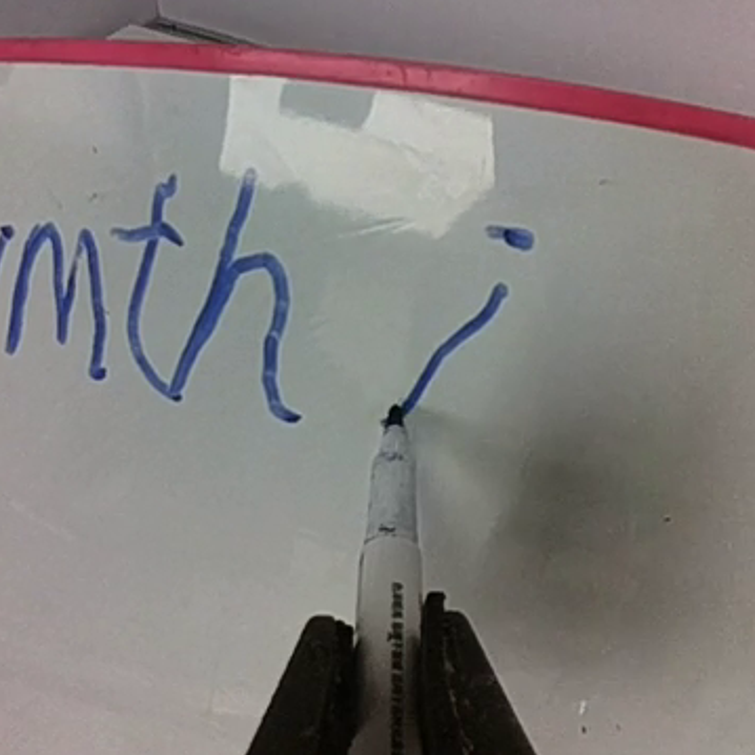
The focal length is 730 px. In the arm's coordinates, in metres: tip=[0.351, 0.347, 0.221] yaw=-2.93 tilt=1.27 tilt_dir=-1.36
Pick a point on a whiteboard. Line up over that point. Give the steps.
Whiteboard: pixel (735, 449)
Where the gripper would land: (396, 643)
Gap right in the picture ~ 0.067 m
Gap up in the picture ~ 0.038 m
Picture right, in the arm's axes = (cos(yaw), sin(yaw)) = (cos(-2.93), sin(-2.93)) = (-0.978, -0.210)
Picture up, in the arm's axes = (-sin(yaw), cos(yaw)) = (0.210, -0.978)
Move = gap right * picture right + gap up * picture up = 0.067 * (-0.978, -0.210) + 0.038 * (0.210, -0.978) = (-0.058, -0.051) m
Goal = tip + move = (0.351, 0.347) + (-0.058, -0.051) = (0.293, 0.296) m
Length of the move = sqrt((-0.058)**2 + (-0.051)**2) = 0.077 m
Lined up before the move (within 0.02 m)? 0.077 >= 0.02, so no
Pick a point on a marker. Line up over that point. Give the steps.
Marker: pixel (390, 522)
Where the gripper would land: (396, 643)
Gap right in the picture ~ -0.001 m
Gap up in the picture ~ 0.022 m
Picture right, in the arm's axes = (cos(yaw), sin(yaw)) = (cos(-2.93), sin(-2.93)) = (-0.978, -0.210)
Picture up, in the arm's axes = (-sin(yaw), cos(yaw)) = (0.210, -0.978)
Move = gap right * picture right + gap up * picture up = -0.001 * (-0.978, -0.210) + 0.022 * (0.210, -0.978) = (0.006, -0.021) m
Goal = tip + move = (0.351, 0.347) + (0.006, -0.021) = (0.357, 0.326) m
Length of the move = sqrt(0.006**2 + (-0.021)**2) = 0.022 m
Lined up before the move (within 0.02 m)? 0.022 >= 0.02, so no
